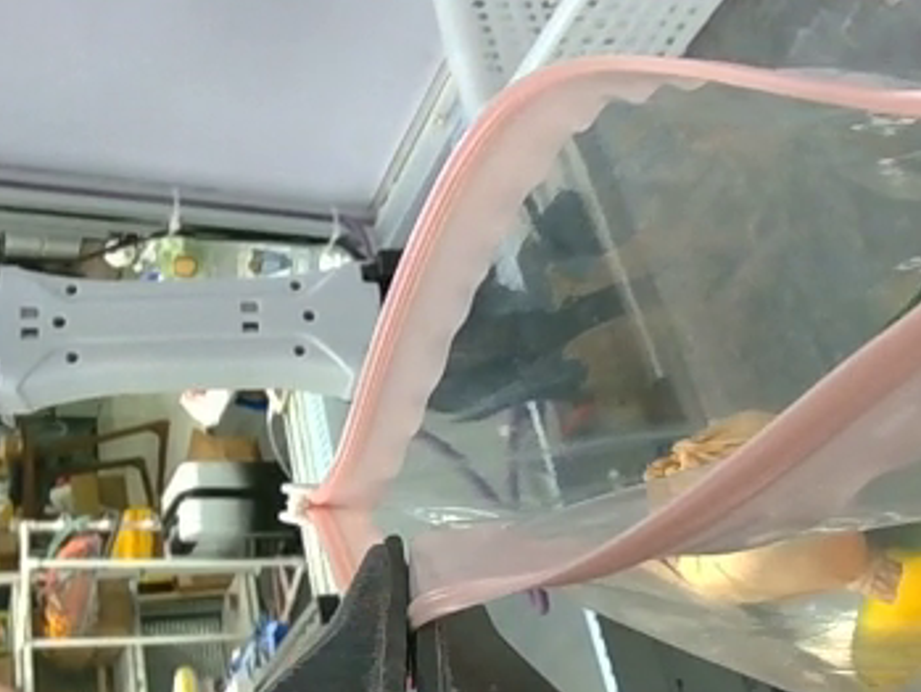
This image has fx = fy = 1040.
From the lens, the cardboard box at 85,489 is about 164.6 inches away.
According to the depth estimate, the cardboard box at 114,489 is 165.9 inches from the camera.
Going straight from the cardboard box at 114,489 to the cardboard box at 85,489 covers 4.5 inches.
